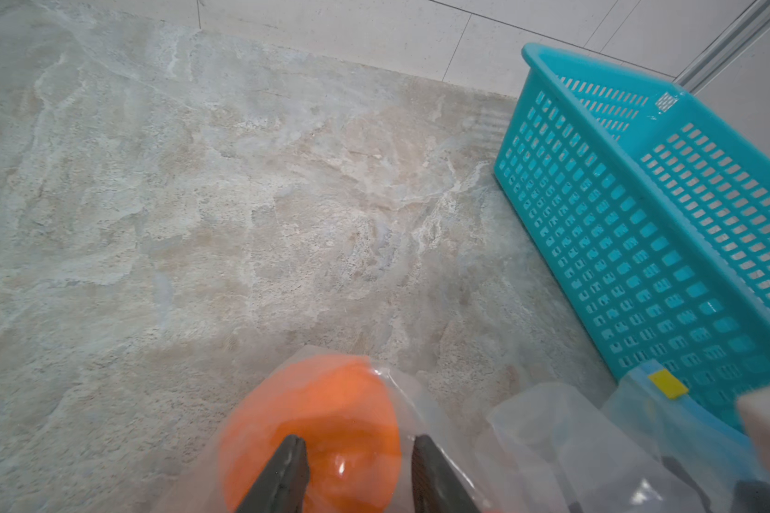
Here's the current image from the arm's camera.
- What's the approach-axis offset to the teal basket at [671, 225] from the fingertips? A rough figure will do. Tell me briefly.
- The teal basket: 110 millimeters.
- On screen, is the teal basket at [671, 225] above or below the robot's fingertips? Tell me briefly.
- In the frame, the teal basket at [671, 225] is above the robot's fingertips.
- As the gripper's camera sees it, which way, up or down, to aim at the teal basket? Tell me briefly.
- Shift up.
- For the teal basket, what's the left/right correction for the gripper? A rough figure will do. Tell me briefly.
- It comes to 183 millimeters right.
